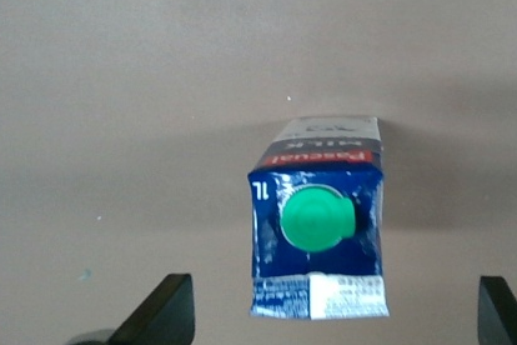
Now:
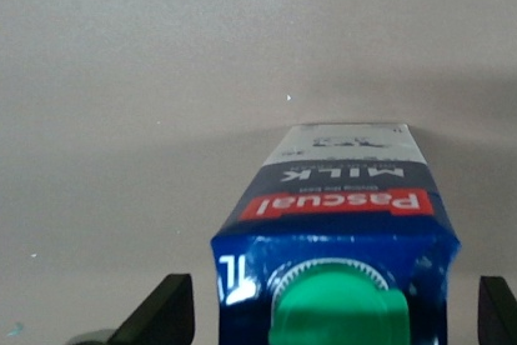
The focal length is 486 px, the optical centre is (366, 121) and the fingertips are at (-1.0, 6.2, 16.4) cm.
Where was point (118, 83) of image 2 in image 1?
[162, 88]
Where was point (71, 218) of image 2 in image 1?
[127, 189]
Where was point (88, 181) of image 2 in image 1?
[140, 162]
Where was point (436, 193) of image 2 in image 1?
[378, 153]
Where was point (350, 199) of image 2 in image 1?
[325, 155]
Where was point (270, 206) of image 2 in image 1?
[279, 159]
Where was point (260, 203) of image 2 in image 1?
[273, 158]
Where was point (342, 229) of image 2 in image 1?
[319, 169]
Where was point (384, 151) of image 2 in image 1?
[352, 133]
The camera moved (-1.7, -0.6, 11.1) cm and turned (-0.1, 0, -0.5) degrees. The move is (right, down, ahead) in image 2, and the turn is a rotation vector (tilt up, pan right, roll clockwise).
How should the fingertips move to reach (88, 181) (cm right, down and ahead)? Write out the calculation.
Match in image 1: (140, 162)
Lens distortion: small
Without the rotation = (140, 162) rotated by (0.1, 0, 0.5) degrees = (140, 159)
Shift in x = 140 − 88 = 52 px
Pixels from centre = 140 − 366 = -226 px
Depth = (focal length × move right − pixels from centre × move ahead) / shift = (486 × (-1.7) − (-226) × 11.1) / 52 = (-826.2 − (-2508.6)) / 52 = 1682.4 / 52 = 32.4 cm
Right of the camera ≈ -18.8 cm
Down from the camera ≈ 4.0 cm
From the fingertips = (right, down, depth) − fingertips = (-18.8, 4.0, 32.4) − (-1.0, 6.2, 16.4) = (-17.8, -2.2, 16.0) cm
Is that point where the fingertips would close? no
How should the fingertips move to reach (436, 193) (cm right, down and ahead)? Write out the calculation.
Match in image 1: (378, 153)
Lens distortion: small
Without the rotation = (378, 153) rotated by (0.1, 0, 0.5) degrees = (378, 152)
Shift in x = 378 − 436 = -58 px
Pixels from centre = 378 − 366 = 12 px
Depth = (focal length × move right − pixels from centre × move ahead) / shift = (486 × (-1.7) − 12 × 11.1) / (-58) = (-826.2 − 133.2) / (-58) = -959.4 / (-58) = 16.5 cm
Right of the camera = (x − centre x) × depth / focal length = (436 − 366) × 16.5 / 486 = 2.4 cm
Down from the camera = (y − centre y) × depth / focal length = (193 − 121) × 16.5 / 486 = 2.4 cm
From the fingertips = (right, down, depth) − fingertips = (2.4, 2.4, 16.5) − (-1.0, 6.2, 16.4) = (3.4, -3.8, 0.1) cm
Is that point where the fingertips would close? no
